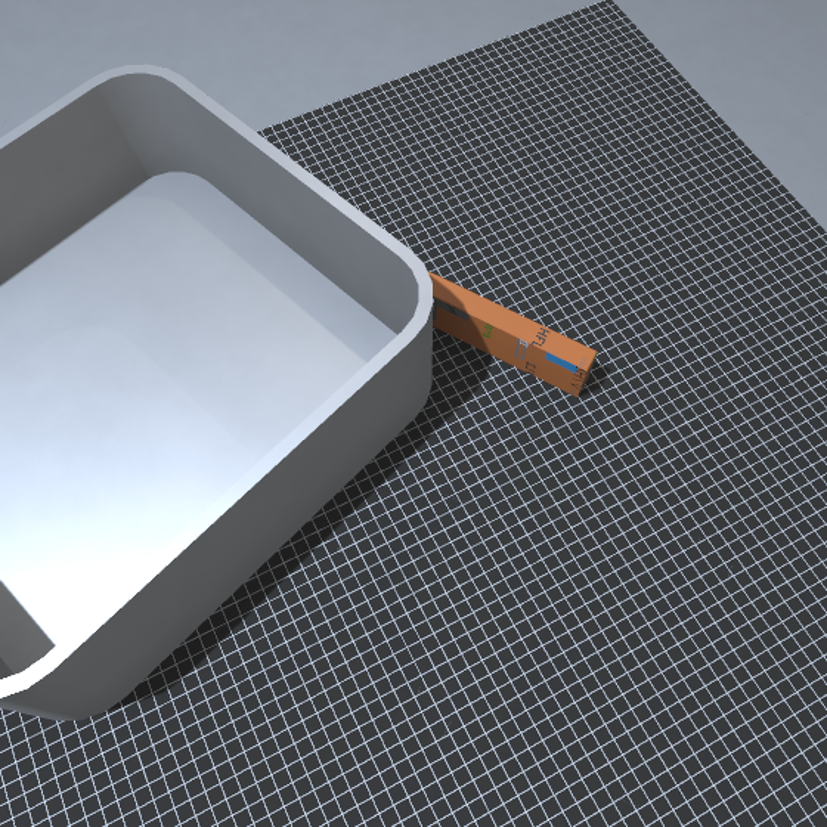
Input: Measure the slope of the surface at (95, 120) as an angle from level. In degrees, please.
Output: approx. 90°
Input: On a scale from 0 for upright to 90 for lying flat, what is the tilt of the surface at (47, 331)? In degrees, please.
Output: approx. 90°
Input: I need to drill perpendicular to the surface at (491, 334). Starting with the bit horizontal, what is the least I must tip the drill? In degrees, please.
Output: approx. 1°
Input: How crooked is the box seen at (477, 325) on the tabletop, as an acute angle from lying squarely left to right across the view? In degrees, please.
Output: approx. 30°
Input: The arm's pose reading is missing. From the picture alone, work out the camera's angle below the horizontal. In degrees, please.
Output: approx. 64°
